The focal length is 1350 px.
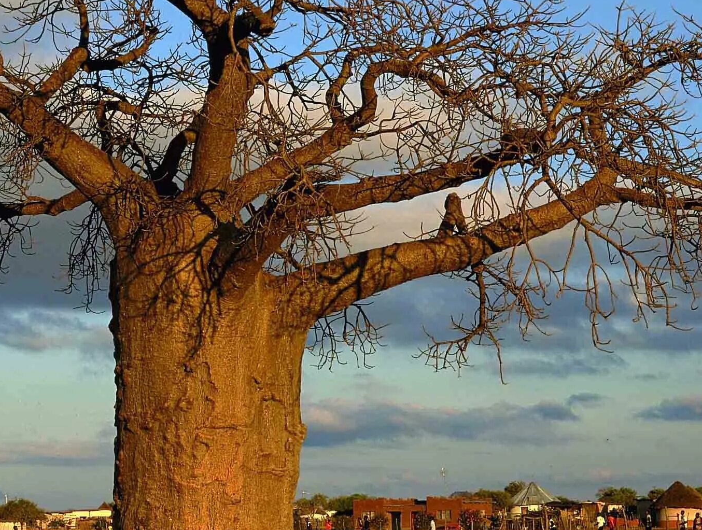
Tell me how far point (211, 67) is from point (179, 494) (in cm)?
391

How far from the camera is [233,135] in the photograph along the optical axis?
39.7ft

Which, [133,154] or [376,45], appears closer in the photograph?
[376,45]

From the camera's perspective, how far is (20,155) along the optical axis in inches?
466

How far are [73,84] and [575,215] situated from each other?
4.97 metres

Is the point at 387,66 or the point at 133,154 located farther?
the point at 133,154

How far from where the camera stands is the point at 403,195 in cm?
1185

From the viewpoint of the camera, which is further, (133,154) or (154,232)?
(133,154)

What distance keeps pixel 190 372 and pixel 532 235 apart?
3.24 metres

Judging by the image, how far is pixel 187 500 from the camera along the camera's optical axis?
11.4 m

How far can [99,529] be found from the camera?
3077 inches

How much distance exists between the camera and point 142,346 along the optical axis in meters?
11.7

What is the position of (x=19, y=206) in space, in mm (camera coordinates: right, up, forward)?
(-3189, 562, 12917)

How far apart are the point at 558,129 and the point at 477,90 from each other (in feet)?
2.51

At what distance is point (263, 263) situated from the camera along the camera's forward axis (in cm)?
1150

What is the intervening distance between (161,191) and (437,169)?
112 inches

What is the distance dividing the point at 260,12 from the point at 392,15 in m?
1.18

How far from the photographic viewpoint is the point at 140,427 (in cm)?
1161

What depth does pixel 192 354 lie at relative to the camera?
11563 millimetres

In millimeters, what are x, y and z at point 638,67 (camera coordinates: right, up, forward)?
(2652, 1826, 12459)

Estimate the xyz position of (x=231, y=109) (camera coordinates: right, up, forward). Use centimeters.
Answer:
(-107, 139, 1199)
